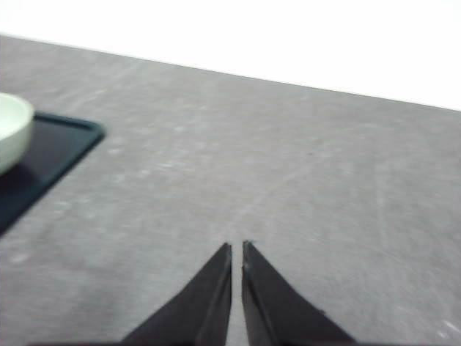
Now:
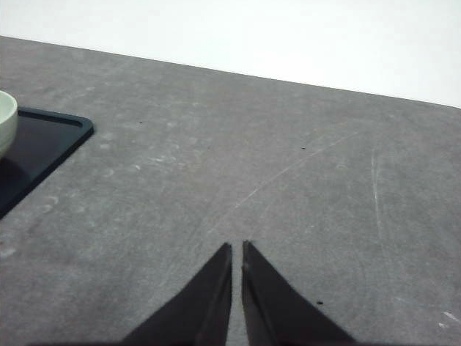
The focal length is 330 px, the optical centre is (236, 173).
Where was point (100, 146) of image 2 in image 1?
[111, 151]
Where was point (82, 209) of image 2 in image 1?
[92, 215]
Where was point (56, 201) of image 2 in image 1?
[67, 207]
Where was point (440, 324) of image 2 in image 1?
[441, 334]
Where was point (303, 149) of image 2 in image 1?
[310, 154]
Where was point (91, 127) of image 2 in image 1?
[101, 132]
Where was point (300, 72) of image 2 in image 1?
[308, 75]
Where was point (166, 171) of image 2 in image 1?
[173, 177]
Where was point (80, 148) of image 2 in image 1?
[91, 153]
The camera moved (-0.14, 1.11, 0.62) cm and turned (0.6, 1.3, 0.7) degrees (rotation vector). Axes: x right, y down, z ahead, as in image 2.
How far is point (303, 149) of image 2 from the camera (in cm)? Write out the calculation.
In image 1: (310, 154)
Lens distortion: small
Corrected for the turn = (310, 154) rotated by (-0.6, -1.3, -0.7) degrees = (302, 157)
Disparity in y = 157 - 149 = 8 px, too small to triangulate
Estimated depth: about 45.4 cm
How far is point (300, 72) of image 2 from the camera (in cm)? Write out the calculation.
In image 1: (308, 75)
Lens distortion: small
Corrected for the turn = (308, 75) rotated by (-0.6, -1.3, -0.7) degrees = (299, 78)
Disparity in y = 78 - 72 = 6 px, too small to triangulate
Estimated depth: about 68.3 cm
